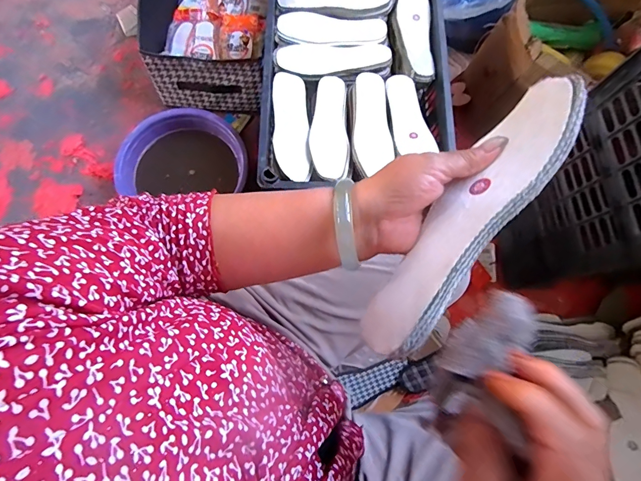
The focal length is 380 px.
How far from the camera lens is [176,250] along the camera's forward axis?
0.31 metres

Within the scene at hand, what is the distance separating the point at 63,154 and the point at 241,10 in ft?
2.00

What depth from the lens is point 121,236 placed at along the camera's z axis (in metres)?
0.27

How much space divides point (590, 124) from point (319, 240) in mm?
591

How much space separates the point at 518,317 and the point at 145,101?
3.479 ft

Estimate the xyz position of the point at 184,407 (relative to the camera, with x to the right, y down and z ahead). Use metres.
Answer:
(-0.077, 0.095, 0.208)

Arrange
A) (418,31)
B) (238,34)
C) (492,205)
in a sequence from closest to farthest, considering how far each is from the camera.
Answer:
(492,205)
(418,31)
(238,34)

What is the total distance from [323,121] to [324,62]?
140mm

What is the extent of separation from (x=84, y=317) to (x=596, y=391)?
948 mm

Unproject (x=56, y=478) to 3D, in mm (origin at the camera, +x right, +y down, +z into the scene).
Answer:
(-107, 96, 144)

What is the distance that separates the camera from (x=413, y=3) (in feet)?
2.61

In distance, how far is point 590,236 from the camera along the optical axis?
676mm

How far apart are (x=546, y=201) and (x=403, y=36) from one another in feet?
1.40

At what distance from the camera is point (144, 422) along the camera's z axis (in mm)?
185

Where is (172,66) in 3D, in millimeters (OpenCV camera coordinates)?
(-340, -398, 838)

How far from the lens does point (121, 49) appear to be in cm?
102.3

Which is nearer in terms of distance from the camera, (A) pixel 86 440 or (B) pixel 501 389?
(A) pixel 86 440

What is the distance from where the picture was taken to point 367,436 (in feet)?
1.51

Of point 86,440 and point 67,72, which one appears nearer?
point 86,440

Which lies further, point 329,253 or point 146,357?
point 329,253

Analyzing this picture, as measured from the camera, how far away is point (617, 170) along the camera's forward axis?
0.61m

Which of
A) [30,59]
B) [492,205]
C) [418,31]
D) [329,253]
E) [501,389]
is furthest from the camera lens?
[30,59]

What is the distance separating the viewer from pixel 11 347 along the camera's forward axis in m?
0.16
